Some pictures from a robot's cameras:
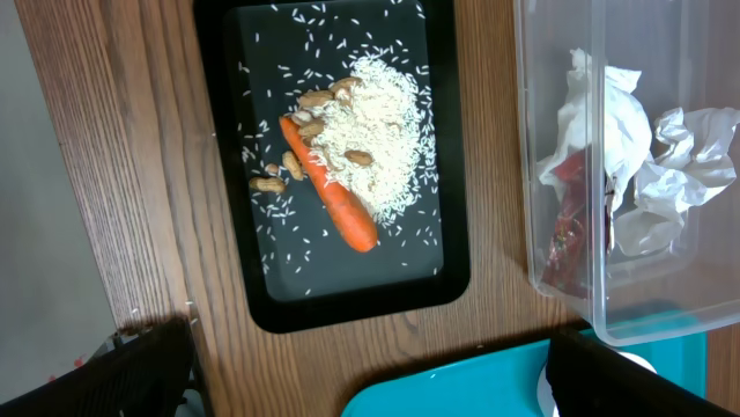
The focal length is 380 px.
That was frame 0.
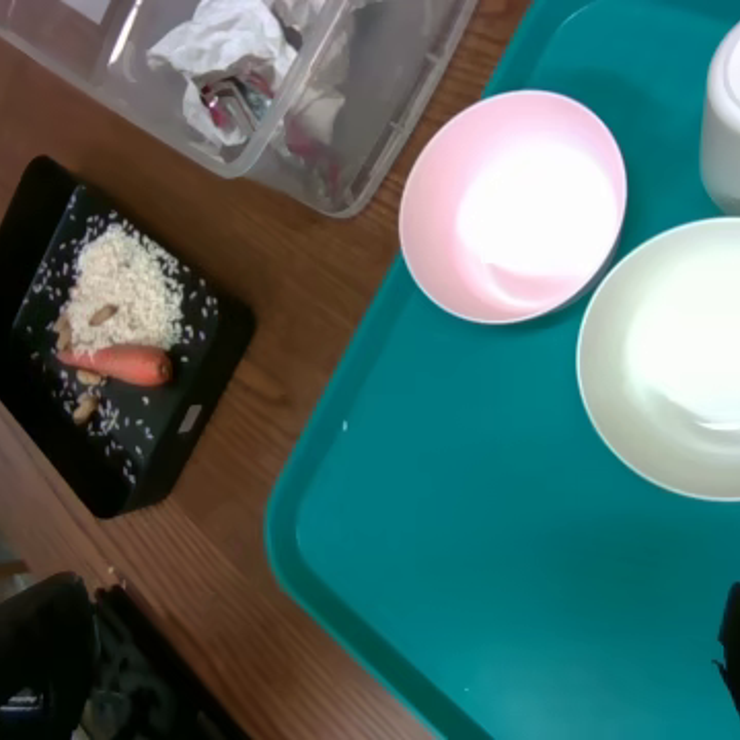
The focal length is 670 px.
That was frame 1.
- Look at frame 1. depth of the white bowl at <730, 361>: 0.311 m.
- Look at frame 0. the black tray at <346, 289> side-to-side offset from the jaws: 0.023 m to the left.
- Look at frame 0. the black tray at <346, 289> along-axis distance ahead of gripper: 0.207 m.
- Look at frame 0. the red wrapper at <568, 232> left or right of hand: Right.
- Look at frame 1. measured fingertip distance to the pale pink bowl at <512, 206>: 0.308 m.
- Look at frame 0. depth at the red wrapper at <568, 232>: 0.322 m.
